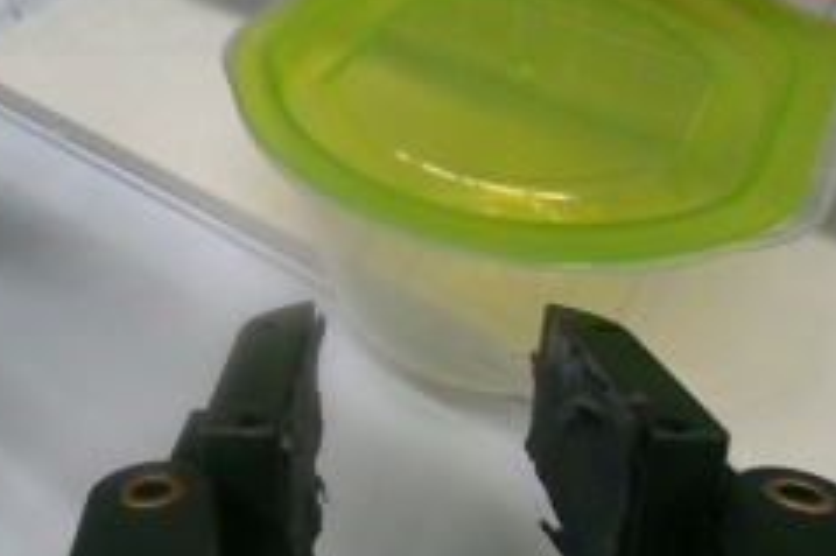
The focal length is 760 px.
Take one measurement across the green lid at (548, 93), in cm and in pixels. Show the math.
Actual span ~ 10.5 cm
Endpoints: (245, 26), (815, 153)
Span in the image = sqrt((815 - 245)**2 + (153 - 26)**2) = 584 px
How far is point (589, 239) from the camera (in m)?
0.11
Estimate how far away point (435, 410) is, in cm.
18.3
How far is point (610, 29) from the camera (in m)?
0.16
